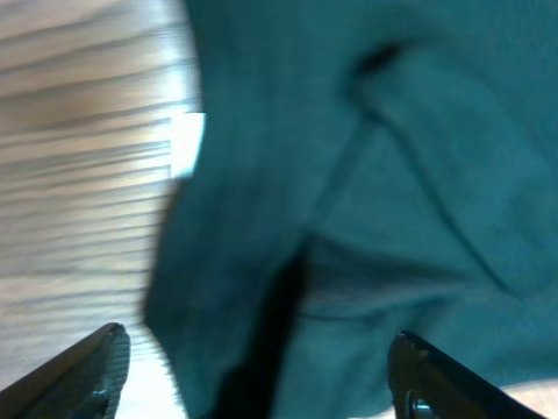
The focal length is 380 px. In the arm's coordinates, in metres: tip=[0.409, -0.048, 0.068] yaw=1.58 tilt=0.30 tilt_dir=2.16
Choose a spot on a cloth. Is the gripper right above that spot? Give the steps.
Cloth: at (416, 155)
Where the gripper would land: (216, 240)
Gap right in the picture ~ 0.093 m
Gap up in the picture ~ 0.034 m
Picture right, in the arm's axes = (cos(yaw), sin(yaw)) = (cos(1.58), sin(1.58)) = (-0.009, 1.000)
Picture up, in the arm's axes = (-sin(yaw), cos(yaw)) = (-1.000, -0.009)
Move = gap right * picture right + gap up * picture up = 0.093 * (-0.009, 1.000) + 0.034 * (-1.000, -0.009) = (-0.035, 0.093) m
Target = tip + move = (0.409, -0.048) + (-0.035, 0.093) = (0.374, 0.045) m
Length of the move = sqrt((-0.035)**2 + 0.093**2) = 0.099 m
Lined up (within 0.02 m)? 0.099 >= 0.02, so no
